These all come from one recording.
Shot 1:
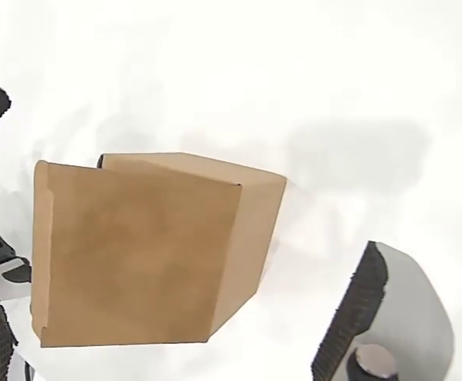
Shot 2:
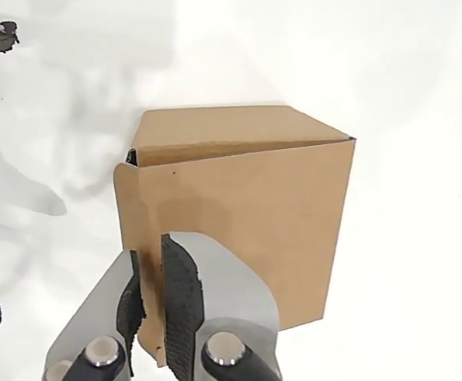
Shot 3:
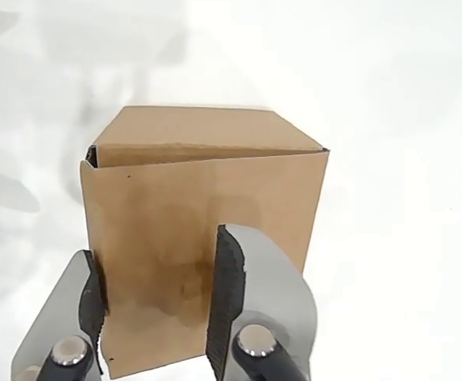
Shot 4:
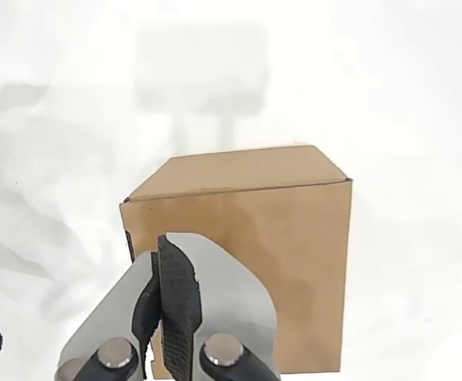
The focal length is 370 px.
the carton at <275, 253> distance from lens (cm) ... 13
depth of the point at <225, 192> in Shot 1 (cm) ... 17
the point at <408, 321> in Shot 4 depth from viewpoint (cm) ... 23
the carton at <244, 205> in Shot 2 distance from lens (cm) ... 13
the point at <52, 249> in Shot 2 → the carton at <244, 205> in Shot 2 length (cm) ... 16
